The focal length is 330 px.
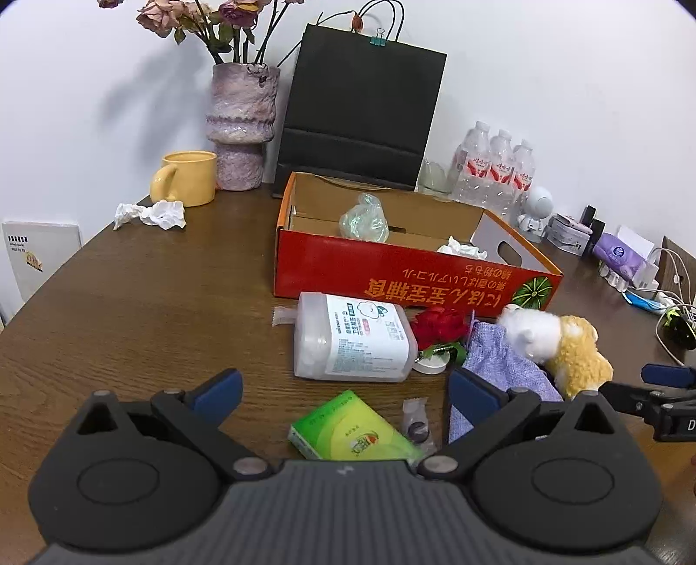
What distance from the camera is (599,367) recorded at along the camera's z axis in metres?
0.23

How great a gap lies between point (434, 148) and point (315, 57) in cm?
33.1

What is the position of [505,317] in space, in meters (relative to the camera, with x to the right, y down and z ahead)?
(0.151, 0.024, 0.286)

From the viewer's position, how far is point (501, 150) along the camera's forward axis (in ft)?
2.03

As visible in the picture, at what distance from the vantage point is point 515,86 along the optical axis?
561mm

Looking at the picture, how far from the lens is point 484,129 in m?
0.59

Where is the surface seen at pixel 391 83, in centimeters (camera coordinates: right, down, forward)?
(7.6, -36.0, 47.4)

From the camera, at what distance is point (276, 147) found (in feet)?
2.00

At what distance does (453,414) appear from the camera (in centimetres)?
21.3

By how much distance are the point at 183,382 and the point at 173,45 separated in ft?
2.29

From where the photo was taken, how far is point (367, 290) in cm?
31.2

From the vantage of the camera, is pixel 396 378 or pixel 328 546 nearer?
pixel 328 546

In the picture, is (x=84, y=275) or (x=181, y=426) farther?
(x=84, y=275)

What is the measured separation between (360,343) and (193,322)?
0.15 meters

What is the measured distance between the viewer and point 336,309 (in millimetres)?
238

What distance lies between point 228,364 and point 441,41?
708mm

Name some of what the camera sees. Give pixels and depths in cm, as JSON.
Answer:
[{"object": "open red cardboard box", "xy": [392, 270], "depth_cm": 30.1}, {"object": "red flower", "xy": [440, 326], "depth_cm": 24.4}, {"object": "label", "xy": [353, 343], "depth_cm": 21.5}, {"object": "small sachet", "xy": [416, 424], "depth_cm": 20.1}, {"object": "black paper bag", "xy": [361, 113], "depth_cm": 50.1}, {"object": "shiny wrapped ball", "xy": [363, 220], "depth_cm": 40.5}]
